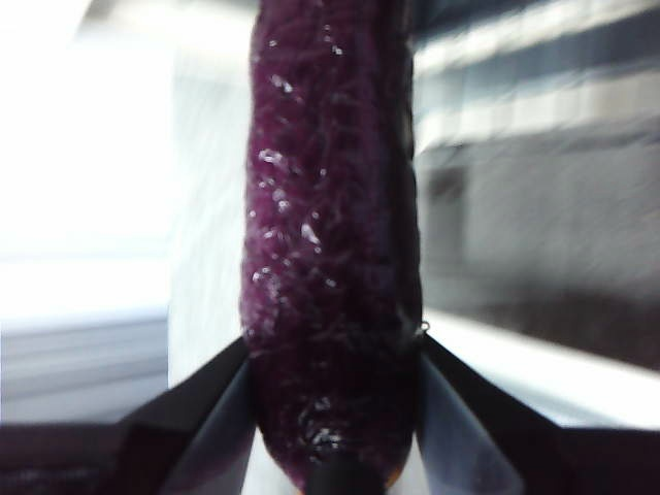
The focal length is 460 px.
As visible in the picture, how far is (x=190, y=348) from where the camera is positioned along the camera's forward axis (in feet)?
2.263

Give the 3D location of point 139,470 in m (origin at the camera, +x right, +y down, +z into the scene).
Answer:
(-0.026, 0.029, 0.060)

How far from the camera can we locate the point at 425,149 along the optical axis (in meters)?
0.300

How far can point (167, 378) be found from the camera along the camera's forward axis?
760 mm

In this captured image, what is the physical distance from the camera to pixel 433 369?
4.08 inches

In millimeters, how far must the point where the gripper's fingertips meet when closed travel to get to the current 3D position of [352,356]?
37

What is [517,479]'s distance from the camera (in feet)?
0.232

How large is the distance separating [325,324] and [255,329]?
0.016 m

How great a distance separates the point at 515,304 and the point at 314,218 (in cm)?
18.6

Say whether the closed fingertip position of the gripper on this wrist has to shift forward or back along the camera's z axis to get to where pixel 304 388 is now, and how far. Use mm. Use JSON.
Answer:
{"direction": "back", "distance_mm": 36}

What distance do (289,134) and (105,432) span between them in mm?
63

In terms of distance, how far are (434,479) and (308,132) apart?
8.1 centimetres

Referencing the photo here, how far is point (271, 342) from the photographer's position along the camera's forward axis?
99 millimetres

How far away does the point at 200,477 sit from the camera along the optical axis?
83 mm

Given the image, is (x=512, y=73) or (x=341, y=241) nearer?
(x=341, y=241)

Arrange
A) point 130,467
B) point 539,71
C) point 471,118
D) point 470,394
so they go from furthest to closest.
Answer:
1. point 471,118
2. point 539,71
3. point 470,394
4. point 130,467

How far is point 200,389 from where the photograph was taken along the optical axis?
0.301 ft

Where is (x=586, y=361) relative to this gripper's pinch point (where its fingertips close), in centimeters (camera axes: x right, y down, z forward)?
(11.6, 2.8, 8.4)

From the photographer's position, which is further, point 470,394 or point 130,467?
point 470,394

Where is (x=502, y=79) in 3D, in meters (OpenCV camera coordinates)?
(0.082, -0.083, 0.233)

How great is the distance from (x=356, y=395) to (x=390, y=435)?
12 mm

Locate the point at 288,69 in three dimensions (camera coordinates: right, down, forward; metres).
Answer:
(-0.010, -0.036, 0.096)

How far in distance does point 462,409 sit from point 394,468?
0.96 inches

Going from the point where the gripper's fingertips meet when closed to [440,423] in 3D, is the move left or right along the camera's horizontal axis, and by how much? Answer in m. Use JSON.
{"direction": "right", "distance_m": 0.022}

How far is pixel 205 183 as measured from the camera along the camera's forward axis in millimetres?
625

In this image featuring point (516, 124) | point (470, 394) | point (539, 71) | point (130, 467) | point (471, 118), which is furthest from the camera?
point (471, 118)

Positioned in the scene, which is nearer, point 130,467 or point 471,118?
point 130,467
